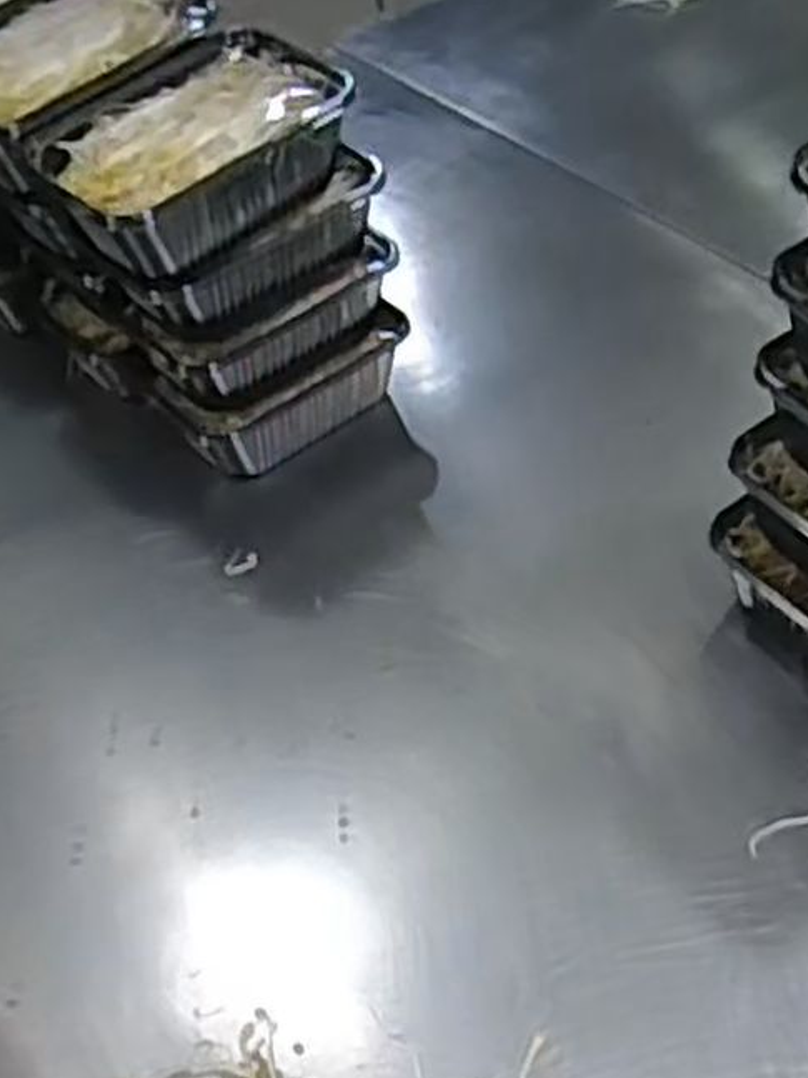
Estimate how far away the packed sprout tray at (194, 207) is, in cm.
76.7
